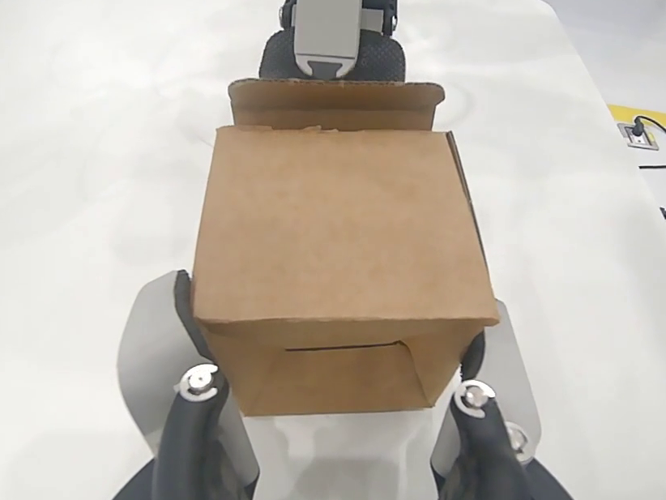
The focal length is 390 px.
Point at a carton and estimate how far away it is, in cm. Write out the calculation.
Pixel: (339, 237)
Opposite edges: (193, 271), (488, 271)
Size in the image = 488 - 193 = 295 px
Real size ~ 7.9 cm
Depth = focal length * real size / size in the image = 390 * 7.9 / 295 = 10.4 cm
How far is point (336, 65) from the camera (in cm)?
13.1
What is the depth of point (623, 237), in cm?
23.7
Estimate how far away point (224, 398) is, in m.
0.09
